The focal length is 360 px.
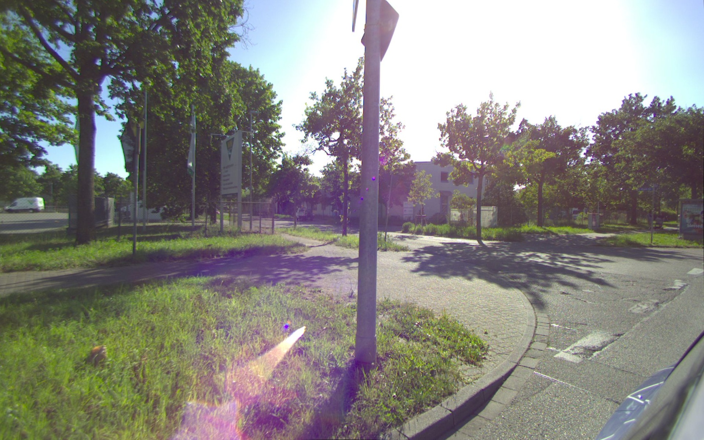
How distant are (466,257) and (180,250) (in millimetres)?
8885

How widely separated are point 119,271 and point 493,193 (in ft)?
106

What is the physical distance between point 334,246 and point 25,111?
39.5ft

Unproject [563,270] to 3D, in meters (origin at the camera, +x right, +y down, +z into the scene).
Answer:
(5.70, 1.38, 9.59)

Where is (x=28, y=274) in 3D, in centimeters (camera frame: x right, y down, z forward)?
(-575, 103, 657)

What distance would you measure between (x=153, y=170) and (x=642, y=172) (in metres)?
33.8

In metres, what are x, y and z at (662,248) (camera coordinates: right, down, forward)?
(13.70, 1.37, 15.82)

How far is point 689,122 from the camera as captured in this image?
83.3ft

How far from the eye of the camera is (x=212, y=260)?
878cm

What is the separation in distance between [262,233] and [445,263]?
8194 millimetres

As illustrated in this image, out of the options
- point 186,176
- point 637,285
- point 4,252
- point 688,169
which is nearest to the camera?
point 637,285

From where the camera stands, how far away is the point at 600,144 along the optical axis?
140 feet

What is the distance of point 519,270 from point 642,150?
24.7 m

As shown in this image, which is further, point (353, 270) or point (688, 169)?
point (688, 169)

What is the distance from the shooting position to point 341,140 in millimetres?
16784

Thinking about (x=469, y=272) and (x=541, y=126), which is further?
(x=541, y=126)

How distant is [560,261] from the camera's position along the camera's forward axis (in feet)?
36.1

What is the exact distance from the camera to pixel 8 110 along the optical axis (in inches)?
555

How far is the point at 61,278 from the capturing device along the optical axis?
20.8 feet

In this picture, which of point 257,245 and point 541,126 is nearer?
point 257,245

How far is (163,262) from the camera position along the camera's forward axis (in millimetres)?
8221

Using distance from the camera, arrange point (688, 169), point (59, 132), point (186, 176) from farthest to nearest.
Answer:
point (688, 169)
point (186, 176)
point (59, 132)

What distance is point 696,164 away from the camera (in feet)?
85.2
